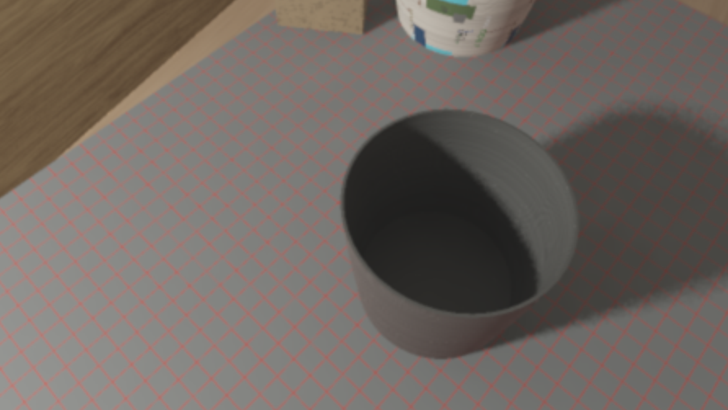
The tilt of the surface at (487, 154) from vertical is 5°.
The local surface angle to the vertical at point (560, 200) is 4°.
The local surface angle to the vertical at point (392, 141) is 5°.
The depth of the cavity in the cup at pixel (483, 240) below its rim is 7.1 cm.
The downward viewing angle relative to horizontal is 61°.
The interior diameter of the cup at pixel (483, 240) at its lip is 8.3 cm.
